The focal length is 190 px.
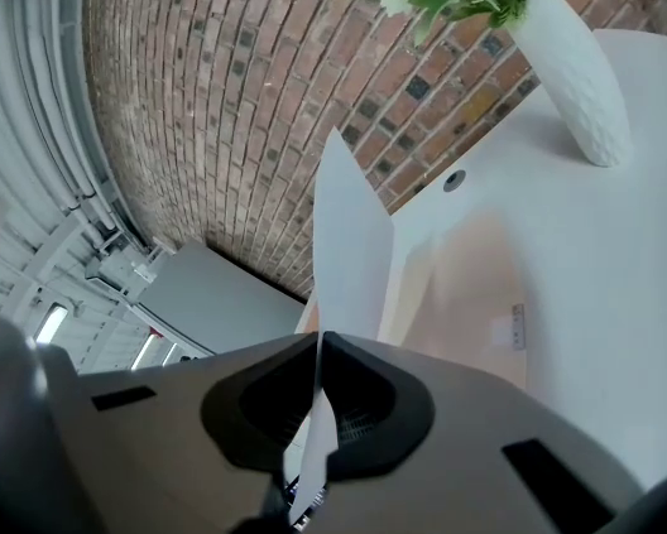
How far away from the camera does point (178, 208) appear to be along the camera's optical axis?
89.8 cm

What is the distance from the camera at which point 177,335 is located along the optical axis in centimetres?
77.1

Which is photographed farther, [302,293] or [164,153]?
[302,293]

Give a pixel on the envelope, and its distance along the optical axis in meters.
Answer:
(476, 289), 0.196 meters

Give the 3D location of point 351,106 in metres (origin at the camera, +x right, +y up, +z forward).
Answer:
(0.043, 0.350, 0.336)

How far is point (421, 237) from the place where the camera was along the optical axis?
0.354m

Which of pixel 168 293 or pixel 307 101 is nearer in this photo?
pixel 307 101

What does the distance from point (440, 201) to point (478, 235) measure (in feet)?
0.502

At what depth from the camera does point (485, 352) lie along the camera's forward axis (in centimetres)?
15.2

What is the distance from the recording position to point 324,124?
0.384m

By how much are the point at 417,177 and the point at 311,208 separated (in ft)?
1.141

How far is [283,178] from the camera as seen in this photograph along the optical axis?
55.1 centimetres

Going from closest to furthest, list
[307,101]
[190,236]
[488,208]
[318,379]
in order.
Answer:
[318,379] → [488,208] → [307,101] → [190,236]

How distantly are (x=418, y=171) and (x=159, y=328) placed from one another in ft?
4.136

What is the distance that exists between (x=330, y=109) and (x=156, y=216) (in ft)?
5.057

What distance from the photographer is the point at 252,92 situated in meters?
0.345

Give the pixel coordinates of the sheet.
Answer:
(350,239)

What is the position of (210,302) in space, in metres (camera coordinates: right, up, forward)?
(-0.647, -0.201, 0.911)

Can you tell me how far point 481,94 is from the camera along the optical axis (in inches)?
9.05
